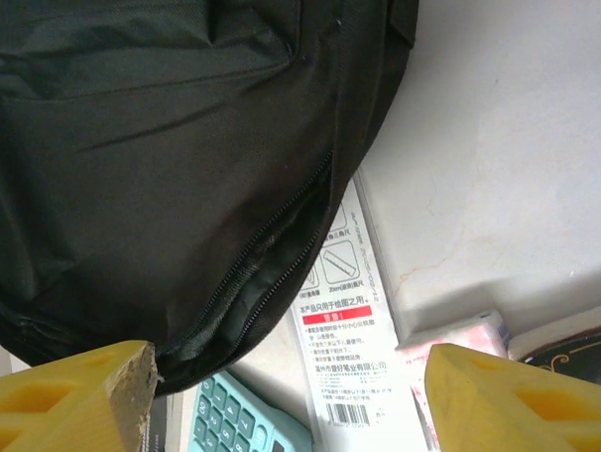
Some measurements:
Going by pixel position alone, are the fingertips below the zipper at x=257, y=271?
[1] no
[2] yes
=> [2] yes
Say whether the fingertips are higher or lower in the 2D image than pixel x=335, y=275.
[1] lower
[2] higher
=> [1] lower
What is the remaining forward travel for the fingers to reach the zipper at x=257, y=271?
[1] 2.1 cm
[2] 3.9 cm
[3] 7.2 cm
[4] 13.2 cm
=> [3] 7.2 cm
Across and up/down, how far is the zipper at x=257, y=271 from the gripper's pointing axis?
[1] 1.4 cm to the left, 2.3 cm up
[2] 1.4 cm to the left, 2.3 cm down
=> [2] 1.4 cm to the left, 2.3 cm down
